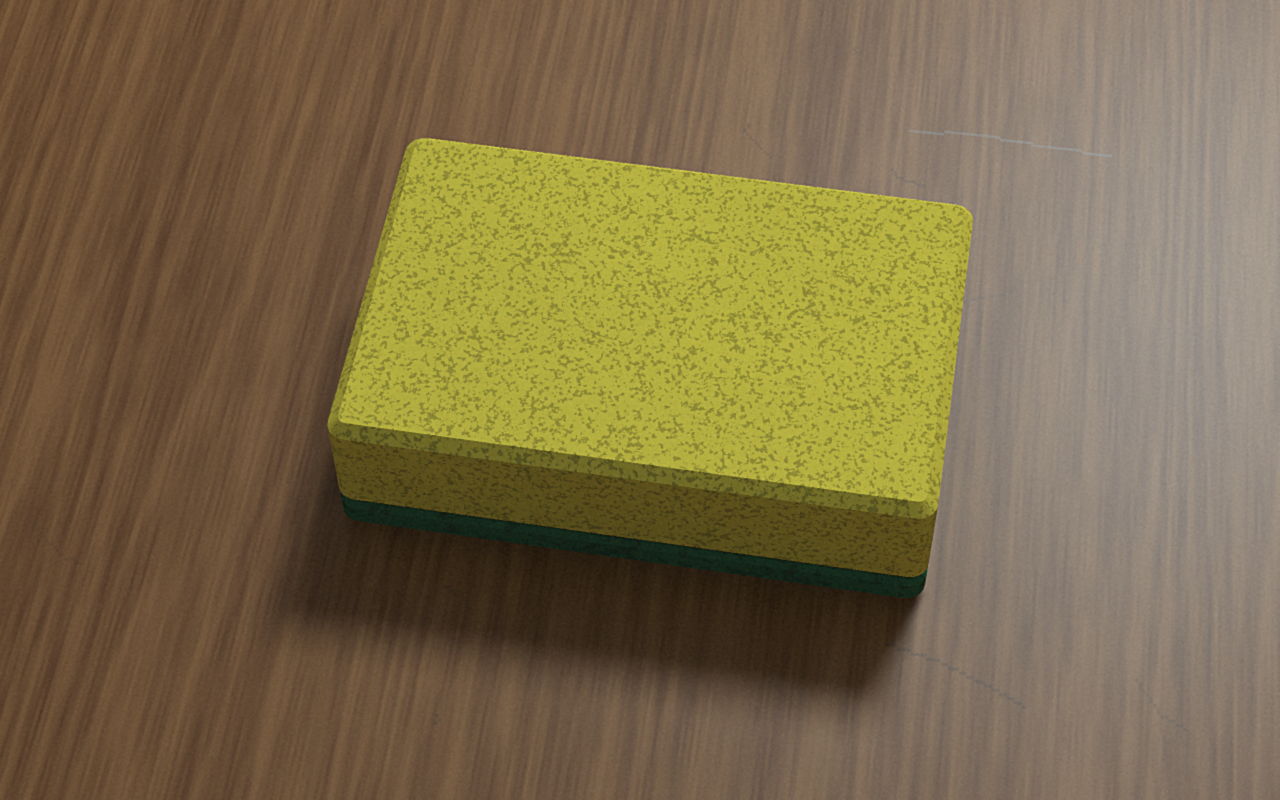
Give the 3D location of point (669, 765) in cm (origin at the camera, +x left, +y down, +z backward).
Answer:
(-0.5, 6.0, -42.7)

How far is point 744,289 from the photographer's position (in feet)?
1.47

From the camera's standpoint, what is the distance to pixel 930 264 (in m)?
0.45

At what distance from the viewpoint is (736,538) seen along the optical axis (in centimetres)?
43.7

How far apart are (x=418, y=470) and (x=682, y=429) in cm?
4.5

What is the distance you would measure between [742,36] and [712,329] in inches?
3.86

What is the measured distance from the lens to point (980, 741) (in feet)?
1.41

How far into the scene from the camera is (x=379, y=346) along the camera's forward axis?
44.1cm

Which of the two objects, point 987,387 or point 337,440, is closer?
point 337,440

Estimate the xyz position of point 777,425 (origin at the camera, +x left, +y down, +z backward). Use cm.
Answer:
(-2.3, 0.4, -43.1)

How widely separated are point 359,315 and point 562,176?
0.04 meters

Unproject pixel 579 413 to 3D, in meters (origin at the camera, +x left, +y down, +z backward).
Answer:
(0.010, 0.002, -0.433)

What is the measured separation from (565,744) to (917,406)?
0.265 feet

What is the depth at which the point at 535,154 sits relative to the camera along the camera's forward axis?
465 millimetres

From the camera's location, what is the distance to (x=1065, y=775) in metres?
0.42

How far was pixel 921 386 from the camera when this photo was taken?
43.5cm

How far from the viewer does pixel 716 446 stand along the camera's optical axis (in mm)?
429

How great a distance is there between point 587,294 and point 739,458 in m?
0.04

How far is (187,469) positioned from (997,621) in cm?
14.4
